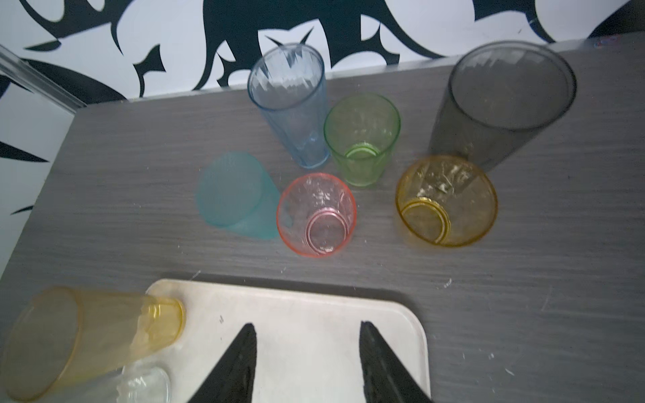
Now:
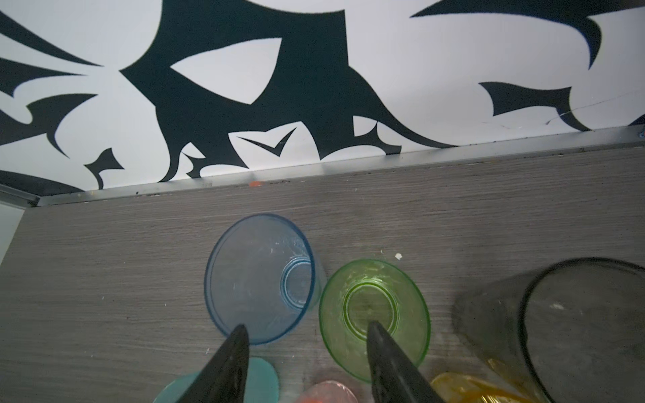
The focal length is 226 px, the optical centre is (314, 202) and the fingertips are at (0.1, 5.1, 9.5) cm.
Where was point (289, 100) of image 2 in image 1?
out of view
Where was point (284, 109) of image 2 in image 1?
[306, 3]
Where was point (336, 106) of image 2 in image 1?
[348, 3]
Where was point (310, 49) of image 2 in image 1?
out of view
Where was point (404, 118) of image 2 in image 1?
[402, 19]
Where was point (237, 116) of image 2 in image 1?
[268, 10]
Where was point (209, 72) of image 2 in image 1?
out of view
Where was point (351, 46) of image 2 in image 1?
out of view
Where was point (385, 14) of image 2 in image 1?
out of view
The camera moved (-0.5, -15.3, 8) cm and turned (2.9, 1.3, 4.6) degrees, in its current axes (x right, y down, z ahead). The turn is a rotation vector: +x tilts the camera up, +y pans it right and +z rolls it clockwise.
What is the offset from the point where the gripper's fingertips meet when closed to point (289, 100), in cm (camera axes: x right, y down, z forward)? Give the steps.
Same point in image 1: out of view, so can't triangulate
Depth ≈ 25.7 cm
Right of the camera ≈ -2.8 cm
Down from the camera ≈ -10.8 cm
From the fingertips = (right, down, depth) - fingertips = (-2.8, -10.8, 25.7) - (0.1, 5.1, 9.5) = (-2.9, -15.9, 16.2) cm
Would the fingertips close on that exact spot? no
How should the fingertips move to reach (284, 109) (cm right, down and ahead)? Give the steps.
Same point in image 1: (306, 3)
Lens distortion: small, but non-square pixels can throw off triangulation
Depth ≈ 26.7 cm
Right of the camera ≈ -3.5 cm
Down from the camera ≈ -10.3 cm
From the fingertips = (right, down, depth) - fingertips = (-3.5, -10.3, 26.7) - (0.1, 5.1, 9.5) = (-3.6, -15.4, 17.2) cm
Would the fingertips close on that exact spot? no
